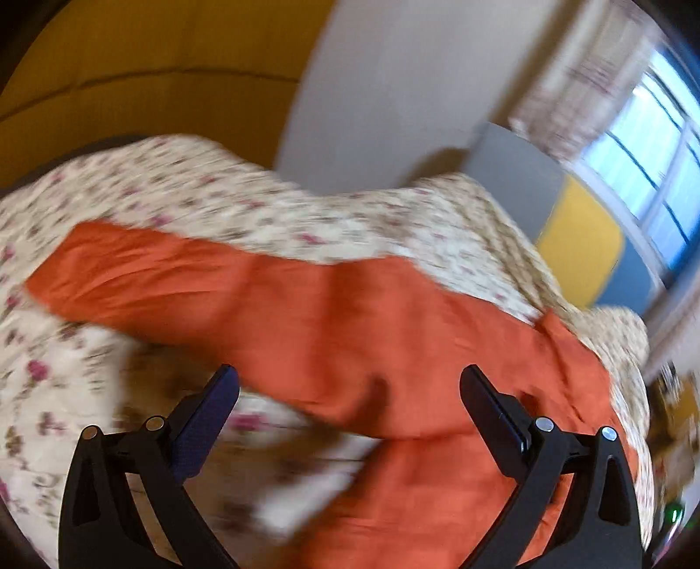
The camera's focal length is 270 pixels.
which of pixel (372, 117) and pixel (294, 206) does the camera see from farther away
pixel (372, 117)
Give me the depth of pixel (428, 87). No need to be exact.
0.94 meters
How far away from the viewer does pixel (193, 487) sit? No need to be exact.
0.11 meters
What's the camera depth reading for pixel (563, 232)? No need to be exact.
0.74 meters
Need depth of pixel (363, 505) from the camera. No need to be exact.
0.12 meters
